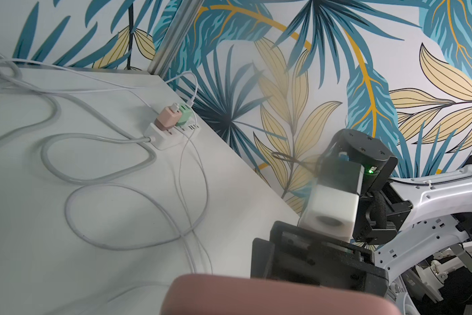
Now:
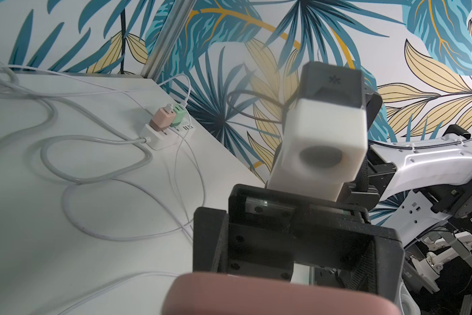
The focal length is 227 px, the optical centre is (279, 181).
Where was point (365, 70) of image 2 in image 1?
[377, 74]
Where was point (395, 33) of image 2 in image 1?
[411, 36]
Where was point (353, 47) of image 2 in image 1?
[367, 49]
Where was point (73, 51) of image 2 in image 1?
[80, 46]
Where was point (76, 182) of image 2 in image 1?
[77, 183]
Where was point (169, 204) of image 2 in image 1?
[172, 207]
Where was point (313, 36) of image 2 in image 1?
[324, 37]
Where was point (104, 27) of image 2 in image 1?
[111, 21]
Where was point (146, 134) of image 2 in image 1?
[151, 133]
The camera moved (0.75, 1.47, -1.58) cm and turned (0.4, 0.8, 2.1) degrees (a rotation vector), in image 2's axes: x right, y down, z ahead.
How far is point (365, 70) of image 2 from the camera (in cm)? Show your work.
Same point in image 1: (377, 74)
Lens distortion: small, but non-square pixels can throw off triangulation
Depth ~ 66.7 cm
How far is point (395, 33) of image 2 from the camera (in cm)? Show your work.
Same point in image 1: (411, 36)
Lens distortion: small, but non-square pixels can throw off triangulation
Depth ~ 62.1 cm
